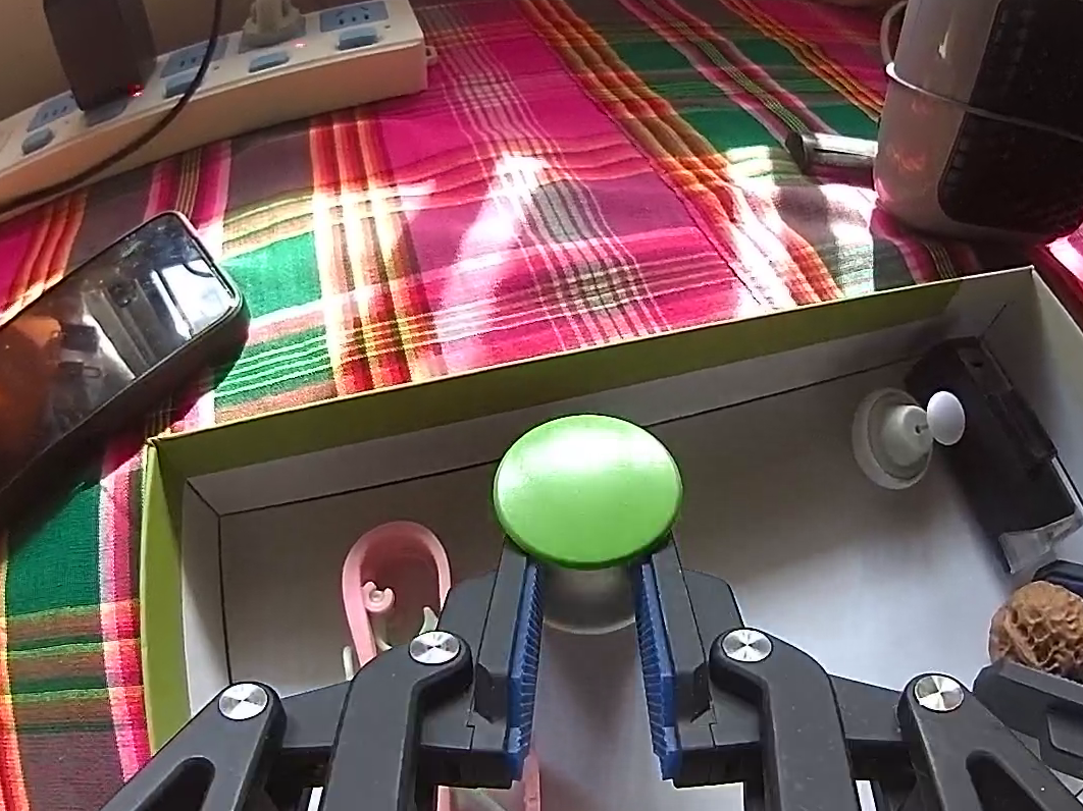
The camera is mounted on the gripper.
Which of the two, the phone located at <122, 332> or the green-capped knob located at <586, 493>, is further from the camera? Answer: Measured from the camera, the farther of the phone located at <122, 332> and the green-capped knob located at <586, 493> is the phone.
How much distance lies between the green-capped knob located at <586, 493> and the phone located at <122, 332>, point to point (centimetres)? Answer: The distance separating the green-capped knob located at <586, 493> and the phone located at <122, 332> is roughly 14.8 cm.
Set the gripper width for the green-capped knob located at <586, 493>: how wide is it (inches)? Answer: The physical width of the green-capped knob located at <586, 493> comes out to 1.3 in.
